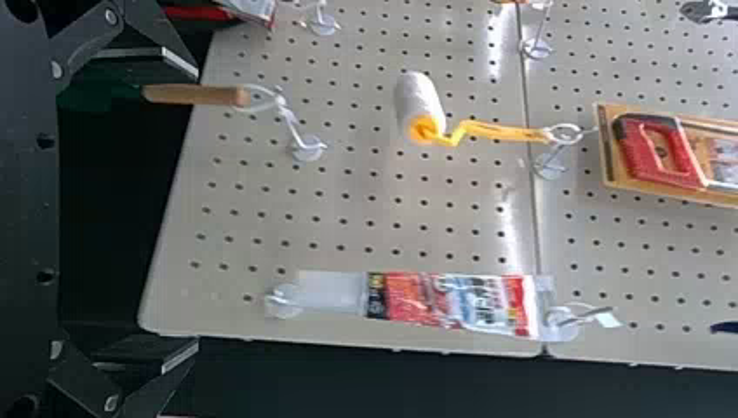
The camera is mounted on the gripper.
- For the log: distance between point [256, 164] and point [470, 164] (centimetres)? A rough figure will do. Write numbers in words.
- Twenty-four centimetres.
- Range to point [254, 232] (centimetres)? A rough figure will do. Write numbers in words.
- Forty centimetres.
- Where in the image can you see the roller?
- [420, 98]
